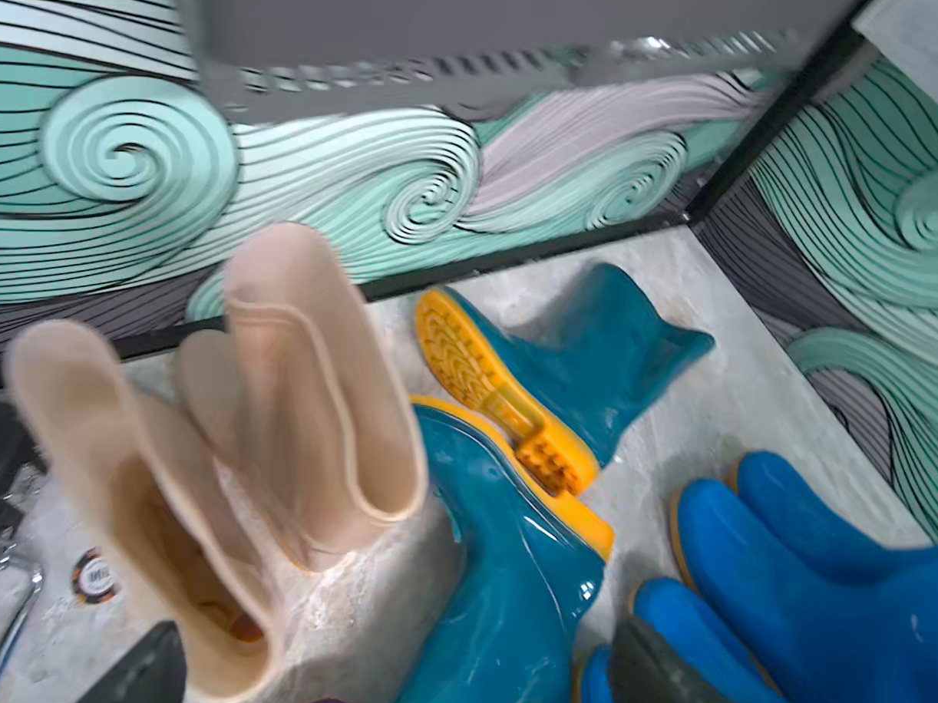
The blue boot @ <564, 386> lies roughly 44 cm from the fingertips.
From the hand's current position, the beige boot @ <52, 367> is to the left.
The approach-axis offset between the TCP and the beige boot @ <52, 367> is 13 cm.
